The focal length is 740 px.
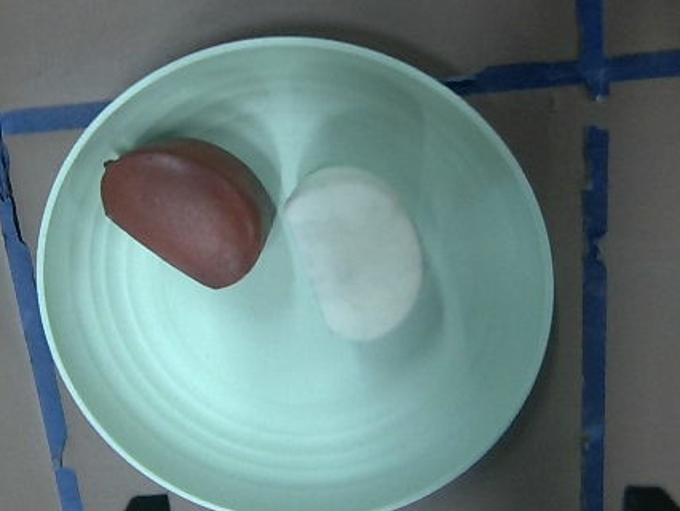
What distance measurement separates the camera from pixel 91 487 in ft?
1.139

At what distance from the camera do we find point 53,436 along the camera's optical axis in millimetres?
340

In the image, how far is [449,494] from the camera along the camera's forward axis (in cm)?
34.1

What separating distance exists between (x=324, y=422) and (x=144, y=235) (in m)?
0.119

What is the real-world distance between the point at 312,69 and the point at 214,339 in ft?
0.400

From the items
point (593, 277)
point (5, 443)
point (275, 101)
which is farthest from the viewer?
point (5, 443)

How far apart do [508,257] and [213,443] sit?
151mm

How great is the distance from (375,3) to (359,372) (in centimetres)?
15.1

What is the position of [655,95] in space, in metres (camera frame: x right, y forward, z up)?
(0.121, 0.284, 0.062)

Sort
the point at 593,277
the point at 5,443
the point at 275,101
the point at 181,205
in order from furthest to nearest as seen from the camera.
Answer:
the point at 5,443, the point at 593,277, the point at 275,101, the point at 181,205

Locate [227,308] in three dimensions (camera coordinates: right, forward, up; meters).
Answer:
(-0.048, 0.313, -0.023)

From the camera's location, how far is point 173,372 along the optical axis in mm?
321

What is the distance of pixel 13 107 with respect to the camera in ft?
0.968

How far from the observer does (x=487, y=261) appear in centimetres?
29.5

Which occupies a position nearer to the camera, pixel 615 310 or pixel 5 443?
pixel 615 310

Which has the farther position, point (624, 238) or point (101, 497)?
point (101, 497)

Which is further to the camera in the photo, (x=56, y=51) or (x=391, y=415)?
(x=391, y=415)

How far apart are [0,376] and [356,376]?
0.524 ft

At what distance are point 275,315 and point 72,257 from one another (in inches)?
3.35

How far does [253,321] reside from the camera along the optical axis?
1.032 feet

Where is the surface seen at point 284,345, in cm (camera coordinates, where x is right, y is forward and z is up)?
(-2.4, 31.7, -3.9)

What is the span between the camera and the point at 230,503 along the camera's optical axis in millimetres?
316

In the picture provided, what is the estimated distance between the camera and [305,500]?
0.321 m
